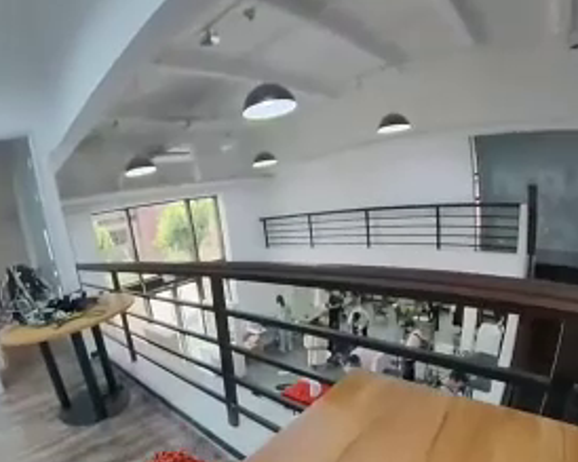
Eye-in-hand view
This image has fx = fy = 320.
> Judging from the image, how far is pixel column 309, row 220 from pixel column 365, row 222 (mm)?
1239
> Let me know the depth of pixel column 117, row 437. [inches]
53.0
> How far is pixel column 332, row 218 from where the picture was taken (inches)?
268.9
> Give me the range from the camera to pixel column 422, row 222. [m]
5.743
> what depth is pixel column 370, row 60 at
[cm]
485.9
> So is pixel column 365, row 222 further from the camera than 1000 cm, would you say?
no
